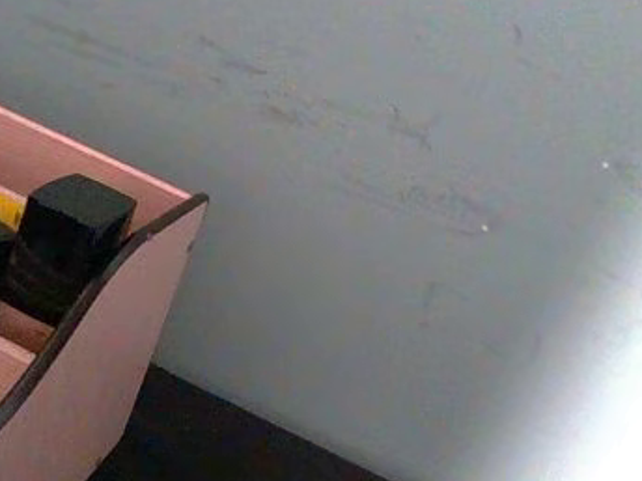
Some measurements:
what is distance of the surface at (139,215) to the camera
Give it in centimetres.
~31.6 cm
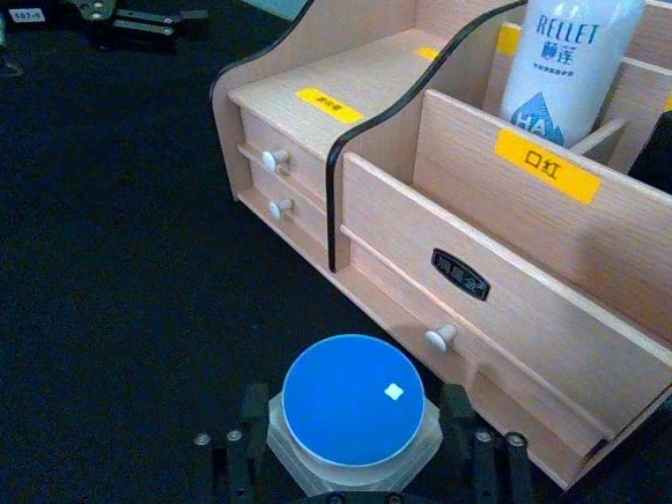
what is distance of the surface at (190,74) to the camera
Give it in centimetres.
~50.1 cm
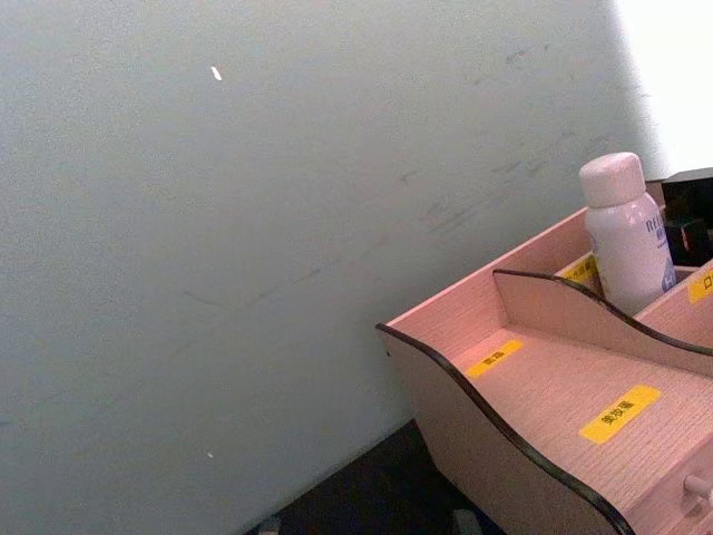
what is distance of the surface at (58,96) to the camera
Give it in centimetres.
~30.0 cm
